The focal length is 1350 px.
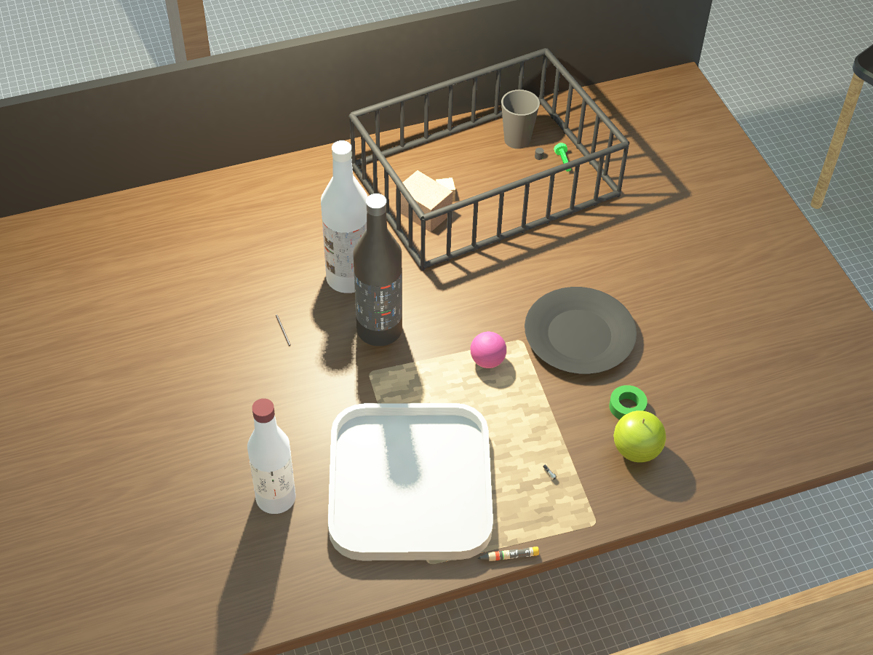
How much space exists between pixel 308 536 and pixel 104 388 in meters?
0.43

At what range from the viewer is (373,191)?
7.899ft

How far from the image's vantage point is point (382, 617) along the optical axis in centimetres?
192.2

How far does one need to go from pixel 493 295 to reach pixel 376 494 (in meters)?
0.44

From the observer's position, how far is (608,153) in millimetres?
2327

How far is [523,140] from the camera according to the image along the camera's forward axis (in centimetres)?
249.6

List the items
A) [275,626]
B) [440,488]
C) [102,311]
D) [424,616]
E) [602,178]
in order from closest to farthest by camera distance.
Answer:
[275,626], [440,488], [102,311], [602,178], [424,616]

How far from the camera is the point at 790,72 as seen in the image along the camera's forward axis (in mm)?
3751

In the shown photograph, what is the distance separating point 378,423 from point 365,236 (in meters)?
0.30

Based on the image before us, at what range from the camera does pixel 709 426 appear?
2123 millimetres

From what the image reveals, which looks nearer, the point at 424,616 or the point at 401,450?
the point at 401,450

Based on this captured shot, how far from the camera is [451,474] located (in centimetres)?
205.6

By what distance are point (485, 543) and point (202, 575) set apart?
412 mm

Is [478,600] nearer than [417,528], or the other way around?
[417,528]

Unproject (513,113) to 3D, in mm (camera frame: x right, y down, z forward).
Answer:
(139, -388, 2440)

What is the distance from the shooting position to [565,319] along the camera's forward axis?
7.385 ft

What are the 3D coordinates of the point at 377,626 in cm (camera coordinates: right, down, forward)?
(-11.6, 59.3, 267.2)
